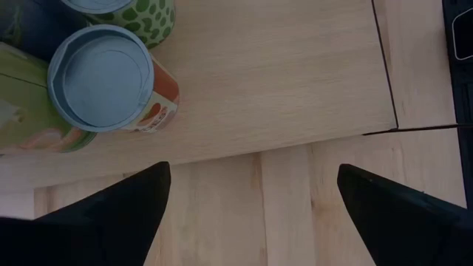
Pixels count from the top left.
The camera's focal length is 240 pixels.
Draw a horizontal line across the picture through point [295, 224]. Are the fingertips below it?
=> no
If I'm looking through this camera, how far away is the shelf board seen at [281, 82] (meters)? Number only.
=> 0.199
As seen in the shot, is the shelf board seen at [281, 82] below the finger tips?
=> no
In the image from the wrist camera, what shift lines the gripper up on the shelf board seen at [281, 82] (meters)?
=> right 0.025, then up 0.029
